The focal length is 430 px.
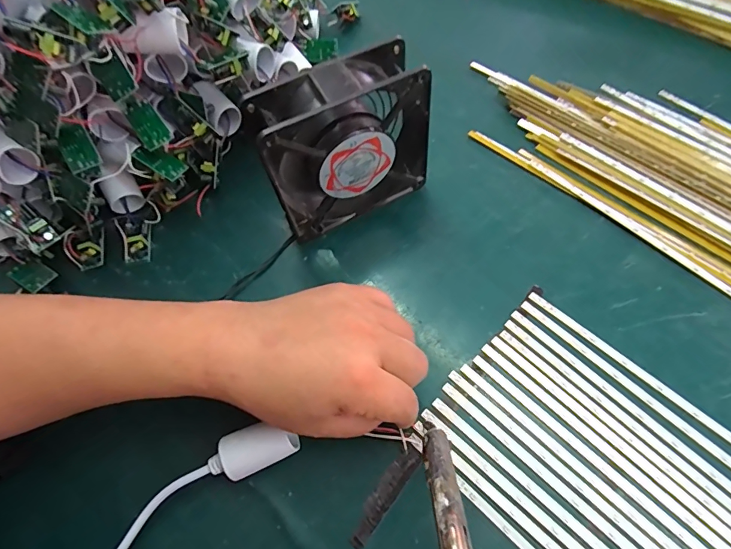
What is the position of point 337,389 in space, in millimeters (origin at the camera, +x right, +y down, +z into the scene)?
(-14, 58, 218)

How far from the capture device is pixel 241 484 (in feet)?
0.918

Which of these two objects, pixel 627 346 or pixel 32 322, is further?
pixel 627 346

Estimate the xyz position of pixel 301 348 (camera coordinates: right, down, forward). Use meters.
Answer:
(-0.033, 0.038, 0.226)

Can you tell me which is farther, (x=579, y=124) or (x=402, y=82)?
(x=579, y=124)

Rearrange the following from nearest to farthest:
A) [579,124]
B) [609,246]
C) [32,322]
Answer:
[32,322] → [609,246] → [579,124]

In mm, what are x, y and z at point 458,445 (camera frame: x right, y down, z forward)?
(61, 111, 279)

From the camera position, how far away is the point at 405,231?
360 mm

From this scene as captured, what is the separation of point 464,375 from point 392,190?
16.2 cm

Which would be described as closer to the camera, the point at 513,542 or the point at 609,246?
the point at 513,542

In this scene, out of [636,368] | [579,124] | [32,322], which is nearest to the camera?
[32,322]

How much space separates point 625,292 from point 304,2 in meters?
0.415

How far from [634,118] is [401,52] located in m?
0.228

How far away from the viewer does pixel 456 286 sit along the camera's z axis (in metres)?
0.334

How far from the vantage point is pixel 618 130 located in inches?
14.39

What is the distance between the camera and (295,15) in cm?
43.2

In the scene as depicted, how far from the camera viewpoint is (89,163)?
312mm

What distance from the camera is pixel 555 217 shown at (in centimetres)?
35.1

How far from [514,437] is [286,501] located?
152 mm

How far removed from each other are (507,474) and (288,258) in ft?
0.738

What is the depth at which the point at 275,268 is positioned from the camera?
35.3cm

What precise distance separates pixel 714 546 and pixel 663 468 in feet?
0.147

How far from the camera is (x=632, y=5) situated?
1.482 feet
